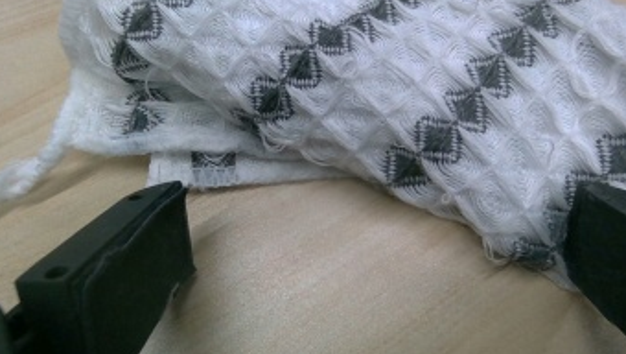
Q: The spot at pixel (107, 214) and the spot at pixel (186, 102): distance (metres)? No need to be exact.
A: 0.05m
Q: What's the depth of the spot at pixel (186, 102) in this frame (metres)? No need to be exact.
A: 0.11m
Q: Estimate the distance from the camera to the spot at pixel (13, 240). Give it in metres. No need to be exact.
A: 0.11m
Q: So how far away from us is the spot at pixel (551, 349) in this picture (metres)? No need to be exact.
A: 0.09m
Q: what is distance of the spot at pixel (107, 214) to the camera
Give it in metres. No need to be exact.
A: 0.07m
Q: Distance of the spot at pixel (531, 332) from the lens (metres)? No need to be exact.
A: 0.09m
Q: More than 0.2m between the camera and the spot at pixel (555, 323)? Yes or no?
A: No
